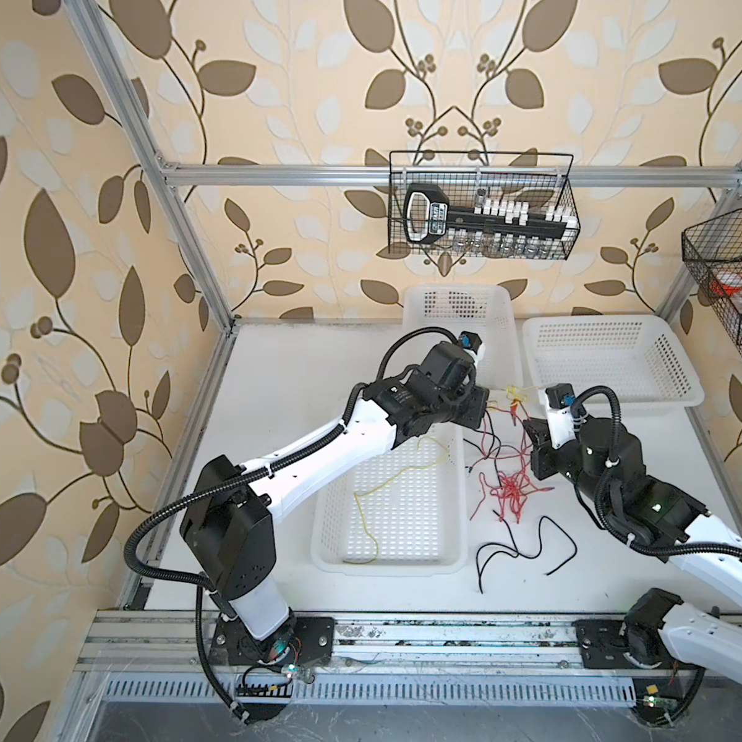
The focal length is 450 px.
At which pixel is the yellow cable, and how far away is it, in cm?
(435, 463), 94.9 cm
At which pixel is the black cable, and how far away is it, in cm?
(514, 547), 84.9 cm
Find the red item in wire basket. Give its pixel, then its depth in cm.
(729, 290), 82.7 cm
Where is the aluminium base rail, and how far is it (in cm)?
(507, 644), 76.3 cm
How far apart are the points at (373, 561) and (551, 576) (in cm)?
32.3
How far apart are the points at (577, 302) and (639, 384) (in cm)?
26.5
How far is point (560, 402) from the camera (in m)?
0.641
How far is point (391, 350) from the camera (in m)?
0.738
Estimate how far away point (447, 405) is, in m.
0.653
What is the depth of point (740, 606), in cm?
49.1
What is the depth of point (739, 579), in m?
0.475
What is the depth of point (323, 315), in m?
1.249
